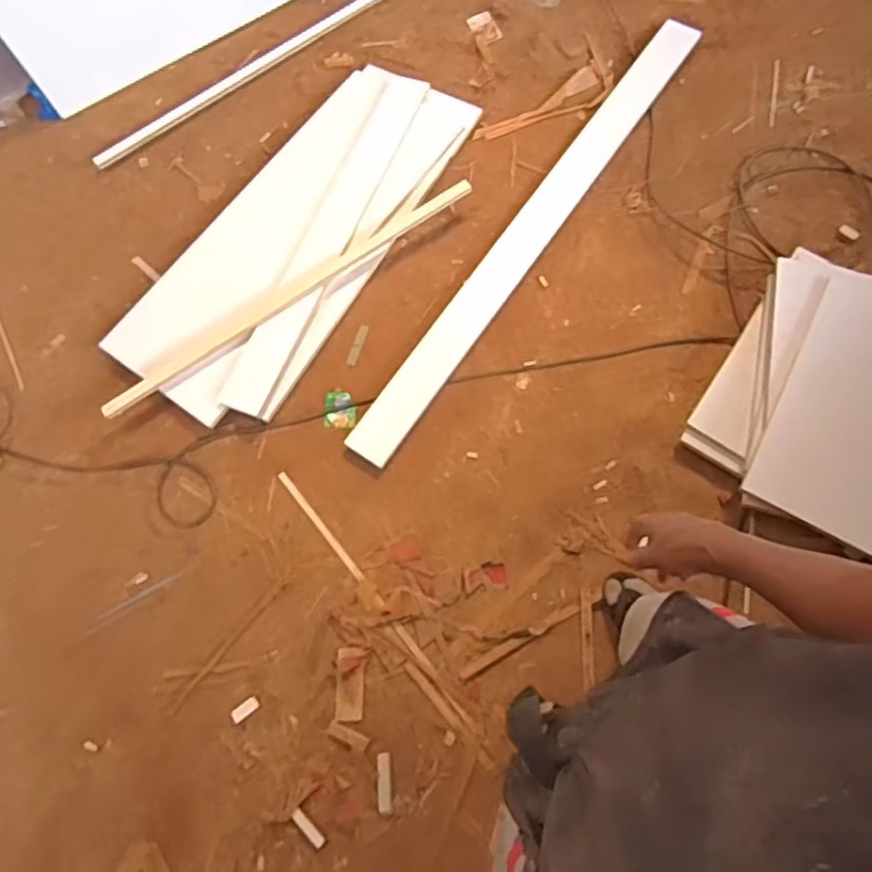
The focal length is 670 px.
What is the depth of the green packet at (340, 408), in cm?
150.0
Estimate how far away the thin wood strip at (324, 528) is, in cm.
141.0
